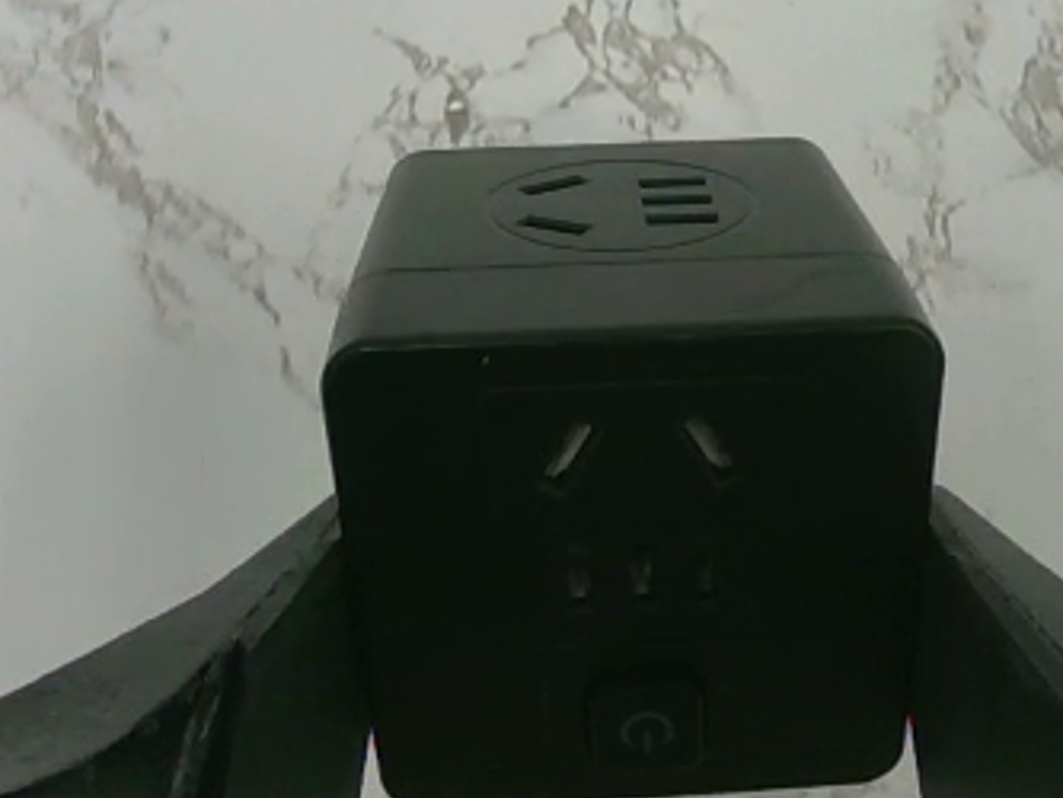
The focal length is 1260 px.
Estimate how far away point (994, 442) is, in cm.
21.7
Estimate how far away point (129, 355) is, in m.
0.22
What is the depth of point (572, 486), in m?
0.12
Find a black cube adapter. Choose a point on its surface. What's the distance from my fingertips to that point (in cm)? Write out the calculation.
Where the fingertips would meet: at (645, 525), depth ≈ 14.9 cm
Black cube adapter: at (630, 378), depth ≈ 11.6 cm
Forward = object depth − fingertip depth = 11.6 − 14.9 = -3.3 cm
Right of the fingertips ≈ -0.1 cm
Down from the fingertips ≈ -1.8 cm
Straight-line distance = √(forward² + right² + down²) = √((-3.3)² + (-0.1)² + (-1.8)²) = 3.8 cm
